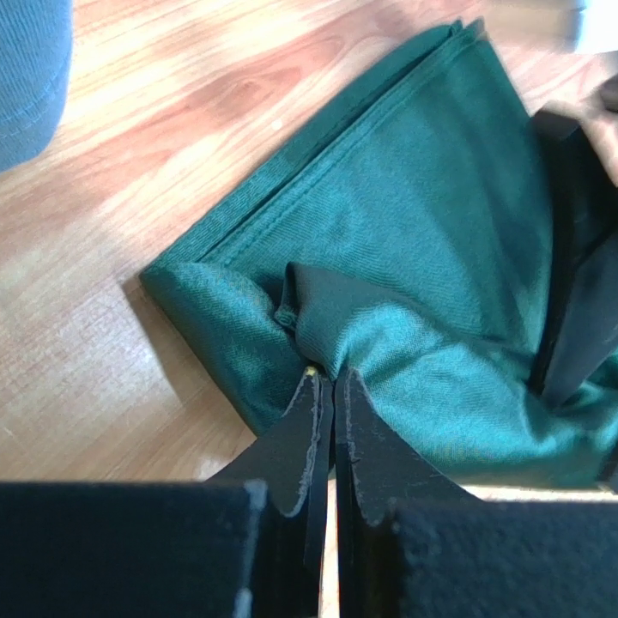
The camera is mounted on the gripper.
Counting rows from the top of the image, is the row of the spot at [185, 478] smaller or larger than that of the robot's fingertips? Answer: larger
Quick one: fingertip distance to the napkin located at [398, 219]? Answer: roughly 0.092 metres
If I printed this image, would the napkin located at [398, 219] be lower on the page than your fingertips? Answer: no
